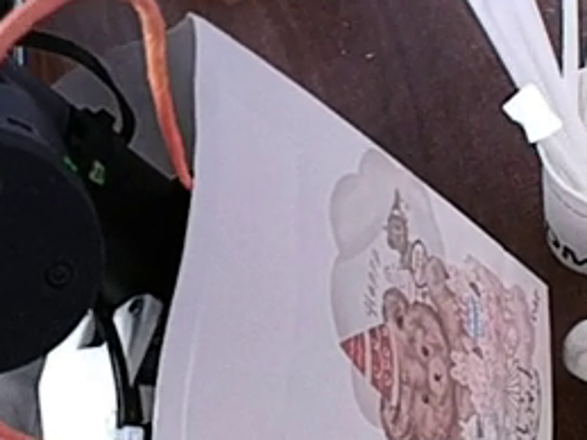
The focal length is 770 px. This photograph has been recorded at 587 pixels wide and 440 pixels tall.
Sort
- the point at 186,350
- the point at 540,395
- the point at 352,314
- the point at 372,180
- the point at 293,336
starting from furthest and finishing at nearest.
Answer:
the point at 540,395, the point at 372,180, the point at 352,314, the point at 293,336, the point at 186,350

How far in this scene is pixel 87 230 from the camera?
15.5 centimetres

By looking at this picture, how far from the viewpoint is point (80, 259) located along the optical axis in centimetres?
15.7

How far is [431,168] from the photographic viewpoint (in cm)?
51.8

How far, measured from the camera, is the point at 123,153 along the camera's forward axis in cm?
24.2

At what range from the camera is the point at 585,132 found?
15.33 inches

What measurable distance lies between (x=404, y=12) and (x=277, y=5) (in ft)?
0.350

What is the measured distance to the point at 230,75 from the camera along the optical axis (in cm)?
24.5

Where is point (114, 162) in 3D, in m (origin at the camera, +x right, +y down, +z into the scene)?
(-0.056, -0.018, 0.236)

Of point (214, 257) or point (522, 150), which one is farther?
point (522, 150)

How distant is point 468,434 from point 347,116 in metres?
0.300

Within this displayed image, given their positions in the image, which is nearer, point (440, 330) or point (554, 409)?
point (440, 330)

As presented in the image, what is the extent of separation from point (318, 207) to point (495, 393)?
13.9cm

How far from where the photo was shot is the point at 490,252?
1.181ft

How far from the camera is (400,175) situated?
0.303 metres

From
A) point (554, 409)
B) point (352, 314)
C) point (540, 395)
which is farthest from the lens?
point (554, 409)

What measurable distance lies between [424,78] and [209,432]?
1.359 feet

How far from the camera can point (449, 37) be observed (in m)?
0.566

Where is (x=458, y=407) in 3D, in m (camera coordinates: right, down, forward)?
(0.067, 0.074, 0.298)

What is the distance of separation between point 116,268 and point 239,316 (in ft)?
0.164

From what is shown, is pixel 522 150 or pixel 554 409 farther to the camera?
pixel 522 150

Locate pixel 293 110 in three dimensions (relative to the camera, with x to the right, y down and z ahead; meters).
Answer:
(0.000, -0.038, 0.265)

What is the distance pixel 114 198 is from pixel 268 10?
16.58 inches
